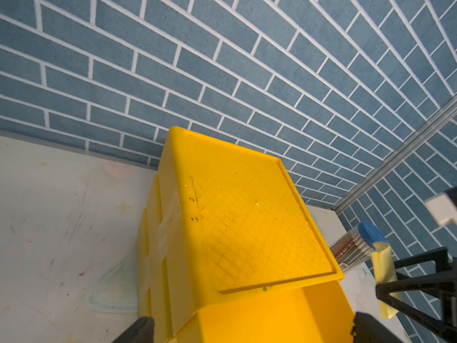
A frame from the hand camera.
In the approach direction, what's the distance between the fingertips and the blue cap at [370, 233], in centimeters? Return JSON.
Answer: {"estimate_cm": 28.7}
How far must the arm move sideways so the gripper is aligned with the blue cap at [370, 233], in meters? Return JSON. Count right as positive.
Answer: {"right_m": 0.240}
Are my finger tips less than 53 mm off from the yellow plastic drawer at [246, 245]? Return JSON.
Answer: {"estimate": false}
